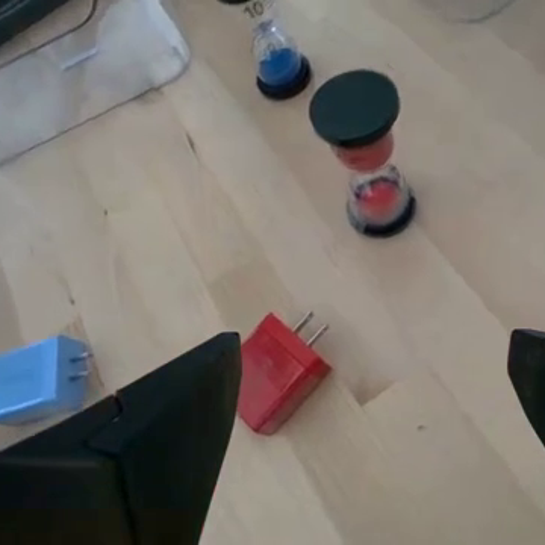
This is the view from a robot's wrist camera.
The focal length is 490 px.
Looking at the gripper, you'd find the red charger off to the left in this shot.
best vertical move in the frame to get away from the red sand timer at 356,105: down
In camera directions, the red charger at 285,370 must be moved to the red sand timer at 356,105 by 3.9 centimeters to the right, 13.9 centimeters up and 3.1 centimeters back.
